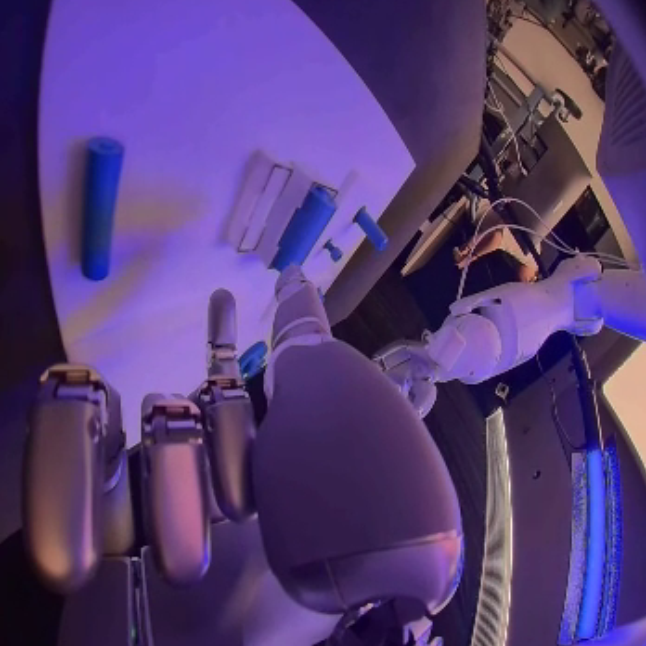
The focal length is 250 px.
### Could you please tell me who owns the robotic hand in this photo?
I can't tell from the photo.

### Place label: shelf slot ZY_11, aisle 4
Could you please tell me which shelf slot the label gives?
ZY_11

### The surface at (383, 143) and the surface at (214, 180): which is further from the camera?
The surface at (383, 143).

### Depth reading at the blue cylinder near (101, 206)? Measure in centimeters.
6.6 cm.

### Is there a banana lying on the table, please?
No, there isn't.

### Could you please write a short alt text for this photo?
A robotic hand reaches over a pale table holding several blue objects under purple light.

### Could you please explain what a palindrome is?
A palindrome is a word or phrase that reads the same forwards and backwards, such as "level".

